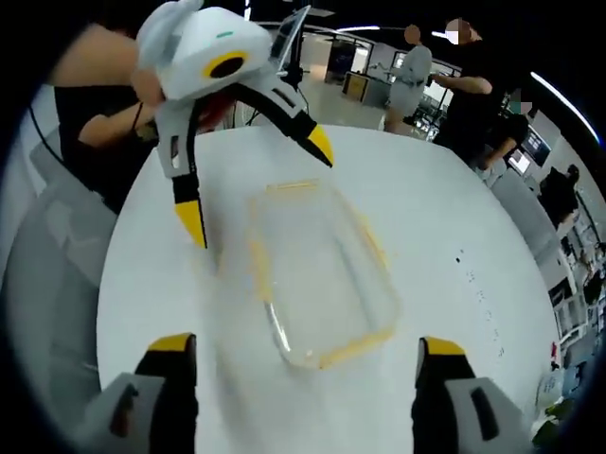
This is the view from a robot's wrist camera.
Give the depth of the surface at (375, 111) relative to the camera. In millimetres, please. No need to be exact.
Answer:
Approximately 3449 millimetres.
Give the depth of the surface at (244, 136) relative to the camera. In millimetres, please. No need to be exact.
Answer:
Approximately 430 millimetres.
Give the depth of the surface at (395, 337) relative to the camera. In millimetres, please. No need to be exact.
Answer:
Approximately 200 millimetres.
Give the depth of the surface at (174, 174) relative to the camera. In millimetres, please. No need to be exact.
Answer:
Approximately 127 millimetres.
Give the depth of the surface at (310, 365) relative to the camera. In millimetres, please. No need to be exact.
Answer:
Approximately 175 millimetres.
